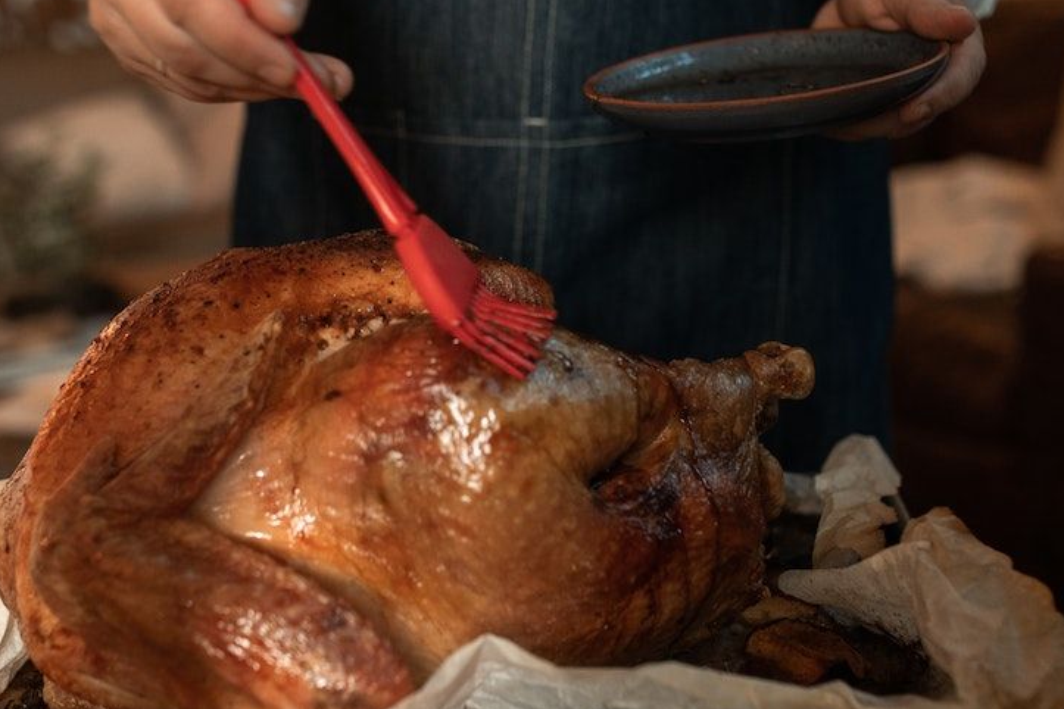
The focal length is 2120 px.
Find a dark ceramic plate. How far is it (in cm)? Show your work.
Location: (765, 84)
Edges: (589, 99), (945, 63)
Size in the image = sqrt((945 - 589)^2 + (99 - 63)^2) = 358 px
True size: about 17.4 cm
Depth = focal length * true size / size in the image = 2120 * 17.4 / 358 = 103.0 cm
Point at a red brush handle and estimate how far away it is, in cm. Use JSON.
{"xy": [306, 80], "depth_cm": 85.2}
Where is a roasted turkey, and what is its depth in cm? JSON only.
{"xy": [365, 499], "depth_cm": 85.7}
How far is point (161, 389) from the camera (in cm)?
88.1
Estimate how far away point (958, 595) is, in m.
0.851
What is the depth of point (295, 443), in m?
0.875
